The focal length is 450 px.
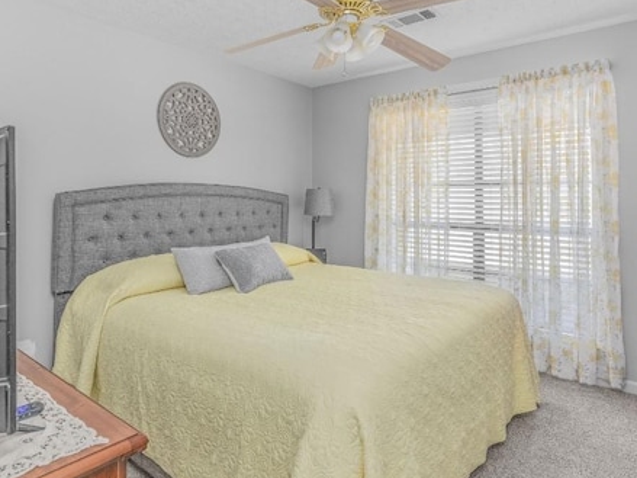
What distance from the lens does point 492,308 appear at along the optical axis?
8.21 ft

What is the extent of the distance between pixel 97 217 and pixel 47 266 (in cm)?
42

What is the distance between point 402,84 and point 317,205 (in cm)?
136

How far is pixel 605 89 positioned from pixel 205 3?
9.00 feet

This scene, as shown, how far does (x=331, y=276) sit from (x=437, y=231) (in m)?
1.25

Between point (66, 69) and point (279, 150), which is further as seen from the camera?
point (279, 150)

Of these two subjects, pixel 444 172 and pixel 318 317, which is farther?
pixel 444 172

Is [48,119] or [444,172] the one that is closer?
[48,119]

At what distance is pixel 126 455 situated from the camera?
0.99 m

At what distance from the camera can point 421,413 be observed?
5.71ft

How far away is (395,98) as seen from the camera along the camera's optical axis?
13.4 ft

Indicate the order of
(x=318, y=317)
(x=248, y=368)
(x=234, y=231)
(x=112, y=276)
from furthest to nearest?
(x=234, y=231) > (x=112, y=276) > (x=318, y=317) > (x=248, y=368)

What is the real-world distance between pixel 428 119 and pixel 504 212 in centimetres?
101

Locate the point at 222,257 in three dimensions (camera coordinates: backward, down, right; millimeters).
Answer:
(-2903, 120, -634)

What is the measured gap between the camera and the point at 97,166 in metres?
2.89

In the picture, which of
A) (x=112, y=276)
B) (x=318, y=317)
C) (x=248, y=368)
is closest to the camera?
(x=248, y=368)

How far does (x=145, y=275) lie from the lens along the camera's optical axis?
262 centimetres

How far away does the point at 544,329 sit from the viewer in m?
3.53

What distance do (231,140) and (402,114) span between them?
5.12ft

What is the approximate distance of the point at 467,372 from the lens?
2.11 m

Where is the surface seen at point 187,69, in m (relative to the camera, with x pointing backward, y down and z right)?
(-3.39, -1.34, -1.03)

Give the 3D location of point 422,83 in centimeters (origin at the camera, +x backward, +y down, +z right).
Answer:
(-399, -139, 92)

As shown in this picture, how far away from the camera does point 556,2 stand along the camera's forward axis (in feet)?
9.09
